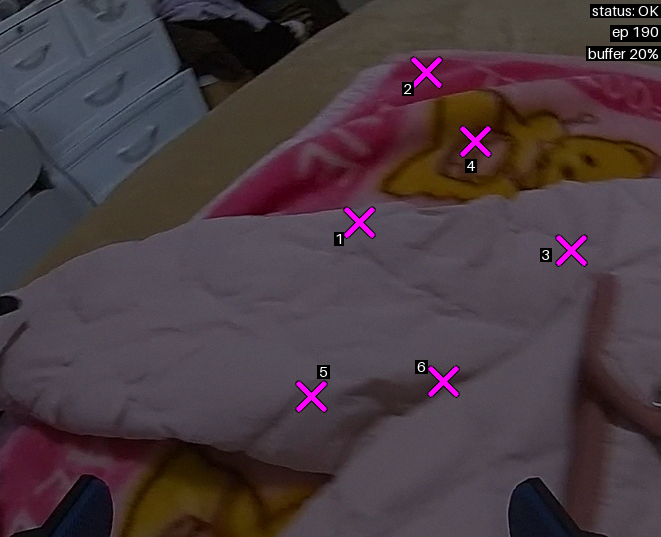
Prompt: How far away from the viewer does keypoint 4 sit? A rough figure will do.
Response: around 41 cm

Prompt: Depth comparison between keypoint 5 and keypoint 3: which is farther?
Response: keypoint 3

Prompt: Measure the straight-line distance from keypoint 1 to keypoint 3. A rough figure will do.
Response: around 13 cm

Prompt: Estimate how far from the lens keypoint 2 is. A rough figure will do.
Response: around 54 cm

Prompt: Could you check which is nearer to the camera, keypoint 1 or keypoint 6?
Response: keypoint 6

